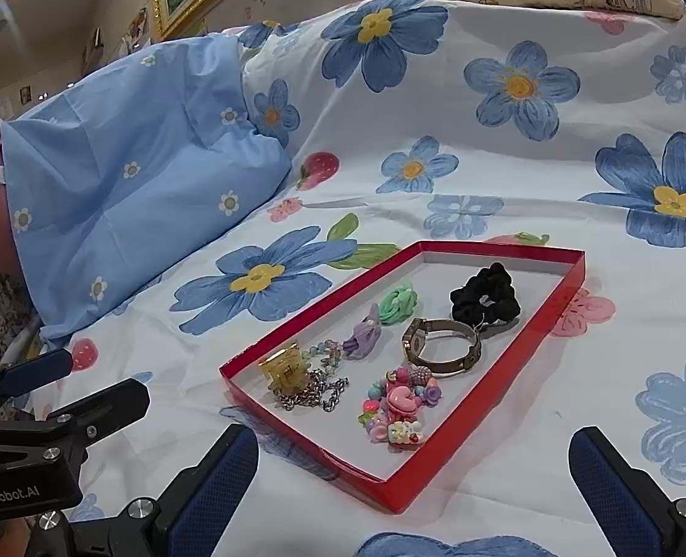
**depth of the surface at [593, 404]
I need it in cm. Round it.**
18

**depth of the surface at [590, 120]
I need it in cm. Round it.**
45

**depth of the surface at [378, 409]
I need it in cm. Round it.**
25

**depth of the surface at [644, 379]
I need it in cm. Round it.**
18

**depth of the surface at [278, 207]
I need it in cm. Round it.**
75

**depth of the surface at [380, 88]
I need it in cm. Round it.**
64

